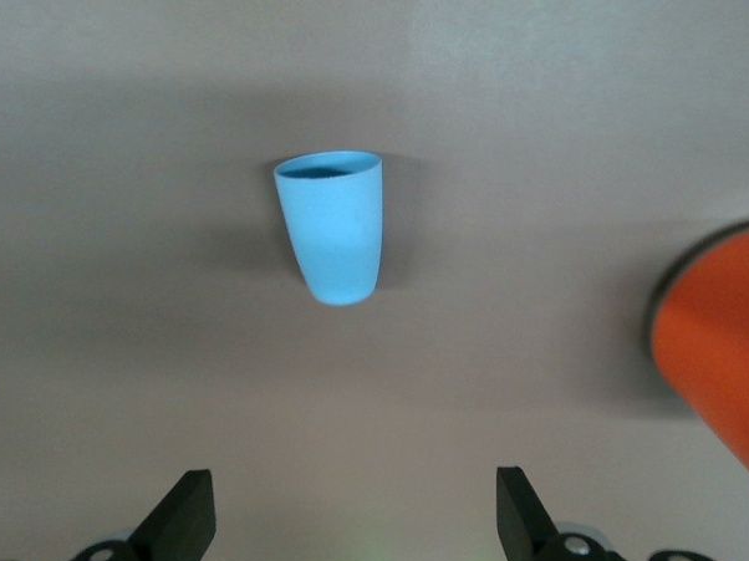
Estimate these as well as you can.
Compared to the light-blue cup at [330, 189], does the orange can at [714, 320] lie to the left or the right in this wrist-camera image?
Right
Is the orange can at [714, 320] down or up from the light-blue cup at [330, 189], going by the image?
Down
